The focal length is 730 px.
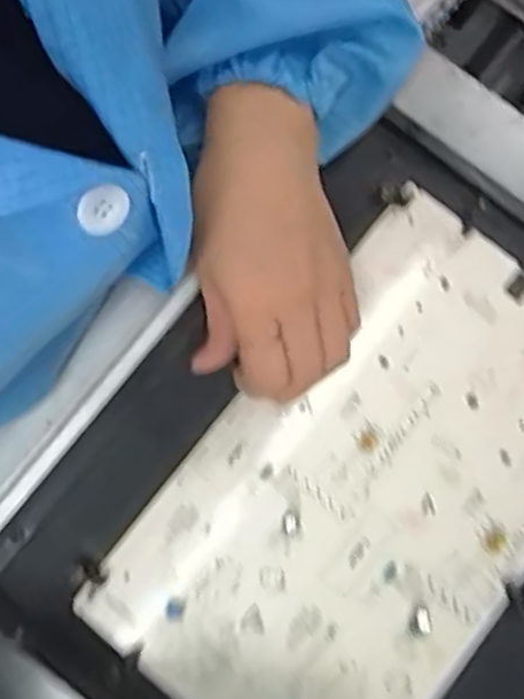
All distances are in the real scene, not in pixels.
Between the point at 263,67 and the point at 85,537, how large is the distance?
0.828 ft

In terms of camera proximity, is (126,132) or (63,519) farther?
(63,519)

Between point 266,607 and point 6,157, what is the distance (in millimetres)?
263

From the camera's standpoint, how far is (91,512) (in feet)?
1.269

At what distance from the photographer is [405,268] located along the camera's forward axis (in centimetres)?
40.4

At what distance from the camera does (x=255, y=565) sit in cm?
38.4

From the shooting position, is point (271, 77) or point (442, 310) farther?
point (442, 310)

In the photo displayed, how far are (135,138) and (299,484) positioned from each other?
0.208 metres

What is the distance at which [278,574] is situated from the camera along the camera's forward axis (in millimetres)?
384

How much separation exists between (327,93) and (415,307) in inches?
5.00

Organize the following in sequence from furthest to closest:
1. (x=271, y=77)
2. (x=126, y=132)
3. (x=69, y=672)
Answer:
(x=69, y=672)
(x=271, y=77)
(x=126, y=132)

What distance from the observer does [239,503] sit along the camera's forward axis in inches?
15.26

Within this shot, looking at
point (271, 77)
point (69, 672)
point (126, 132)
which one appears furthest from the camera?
point (69, 672)

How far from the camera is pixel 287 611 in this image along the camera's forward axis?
0.381 metres

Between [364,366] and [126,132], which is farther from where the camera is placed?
[364,366]

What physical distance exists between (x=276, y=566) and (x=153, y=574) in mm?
64

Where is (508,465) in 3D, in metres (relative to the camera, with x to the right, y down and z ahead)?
(0.131, 0.061, 0.391)

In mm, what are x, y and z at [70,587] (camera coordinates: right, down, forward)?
(-98, 121, 376)

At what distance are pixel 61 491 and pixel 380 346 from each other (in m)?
0.189

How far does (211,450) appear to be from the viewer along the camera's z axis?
1.278 feet

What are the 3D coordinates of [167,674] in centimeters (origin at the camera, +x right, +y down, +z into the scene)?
(-4.8, 16.3, 37.4)

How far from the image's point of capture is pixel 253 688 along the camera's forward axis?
37.6 cm

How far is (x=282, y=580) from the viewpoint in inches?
15.09
